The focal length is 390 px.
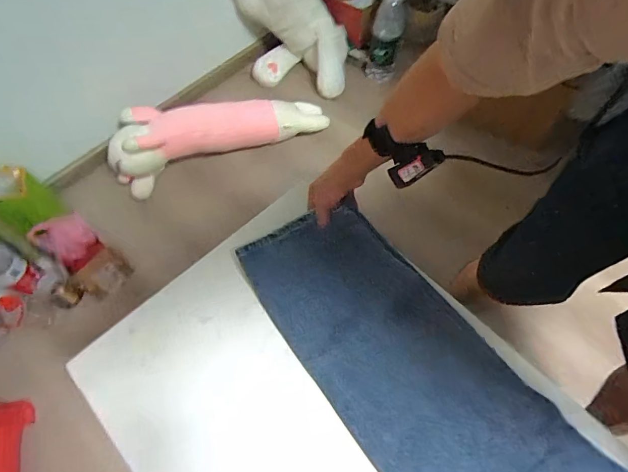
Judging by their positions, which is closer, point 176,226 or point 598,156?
point 598,156

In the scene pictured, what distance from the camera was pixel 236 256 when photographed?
0.617 metres

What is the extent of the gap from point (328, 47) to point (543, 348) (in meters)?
1.219

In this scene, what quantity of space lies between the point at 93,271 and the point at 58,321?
147 mm

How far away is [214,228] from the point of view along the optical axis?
114.4cm

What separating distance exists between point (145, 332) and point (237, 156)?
2.706ft

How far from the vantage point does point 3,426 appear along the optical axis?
85.8 cm

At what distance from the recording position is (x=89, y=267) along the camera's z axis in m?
1.014

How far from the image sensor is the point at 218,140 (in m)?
1.263

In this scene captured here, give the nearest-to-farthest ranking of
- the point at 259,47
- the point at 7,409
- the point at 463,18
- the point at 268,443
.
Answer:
1. the point at 463,18
2. the point at 268,443
3. the point at 7,409
4. the point at 259,47

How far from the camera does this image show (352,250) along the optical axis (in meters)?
0.628

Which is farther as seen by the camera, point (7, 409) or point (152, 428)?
point (7, 409)

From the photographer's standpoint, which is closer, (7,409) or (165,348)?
(165,348)

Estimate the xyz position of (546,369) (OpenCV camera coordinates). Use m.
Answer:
(0.533, 0.306, 0.895)

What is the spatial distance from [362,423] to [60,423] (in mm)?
806

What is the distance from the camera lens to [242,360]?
59.4cm

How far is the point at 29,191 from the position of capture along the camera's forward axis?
96.3 cm

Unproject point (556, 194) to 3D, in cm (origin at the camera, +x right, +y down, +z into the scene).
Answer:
(35.1, -6.0, 56.9)

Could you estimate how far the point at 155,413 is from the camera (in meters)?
0.540

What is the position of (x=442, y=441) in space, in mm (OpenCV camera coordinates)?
(164, 262, 497)

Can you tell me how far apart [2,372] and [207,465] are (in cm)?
67.0

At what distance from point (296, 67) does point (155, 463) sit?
144.7 centimetres

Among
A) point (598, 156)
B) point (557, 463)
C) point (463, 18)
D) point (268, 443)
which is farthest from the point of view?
point (268, 443)
